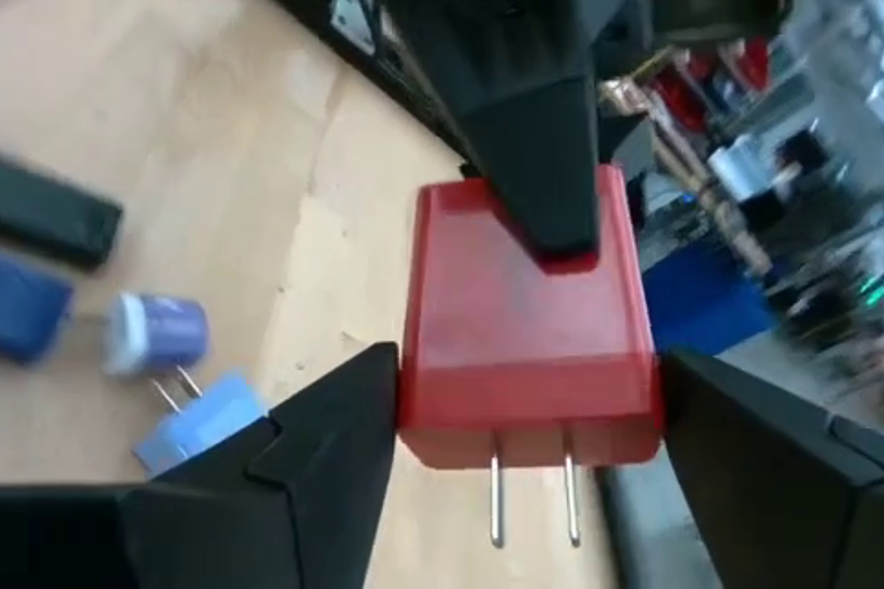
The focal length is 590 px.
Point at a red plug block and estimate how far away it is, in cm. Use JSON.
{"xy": [527, 369], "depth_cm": 9.7}
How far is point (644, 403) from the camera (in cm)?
9.2
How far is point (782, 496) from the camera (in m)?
0.068
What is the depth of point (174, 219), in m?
0.314
